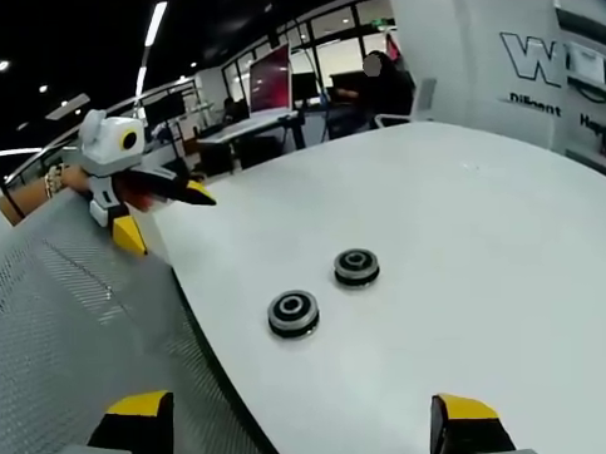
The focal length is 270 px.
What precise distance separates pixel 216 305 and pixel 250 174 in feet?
1.424

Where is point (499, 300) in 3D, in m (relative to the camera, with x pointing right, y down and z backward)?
(0.181, 0.060, -0.187)

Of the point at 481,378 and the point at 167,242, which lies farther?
the point at 167,242

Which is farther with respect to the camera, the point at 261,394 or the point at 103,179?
the point at 103,179

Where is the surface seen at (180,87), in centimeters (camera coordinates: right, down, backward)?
(-222.1, -266.4, -403.9)

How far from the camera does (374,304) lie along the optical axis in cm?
21.8

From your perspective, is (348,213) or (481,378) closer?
(481,378)

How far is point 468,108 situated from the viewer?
150.6 centimetres

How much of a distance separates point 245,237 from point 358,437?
28.5 centimetres

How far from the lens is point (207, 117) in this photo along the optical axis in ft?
12.519

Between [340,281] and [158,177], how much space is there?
25.1 centimetres

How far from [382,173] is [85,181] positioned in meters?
0.481

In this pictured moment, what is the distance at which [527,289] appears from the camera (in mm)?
187

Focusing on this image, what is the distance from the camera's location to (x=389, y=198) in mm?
389

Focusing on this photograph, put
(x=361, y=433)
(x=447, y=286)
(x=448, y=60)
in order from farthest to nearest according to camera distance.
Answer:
(x=448, y=60)
(x=447, y=286)
(x=361, y=433)

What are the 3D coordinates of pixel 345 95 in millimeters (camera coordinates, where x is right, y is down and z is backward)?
(362, -1149, -2087)

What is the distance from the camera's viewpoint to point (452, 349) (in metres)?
0.161

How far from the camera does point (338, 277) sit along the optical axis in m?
0.245

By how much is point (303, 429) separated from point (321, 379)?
0.040 meters

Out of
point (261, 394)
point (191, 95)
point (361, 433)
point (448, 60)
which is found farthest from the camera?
point (191, 95)

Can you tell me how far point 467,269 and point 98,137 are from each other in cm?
42.7

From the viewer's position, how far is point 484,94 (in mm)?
1356

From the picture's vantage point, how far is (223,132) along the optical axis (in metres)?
0.789
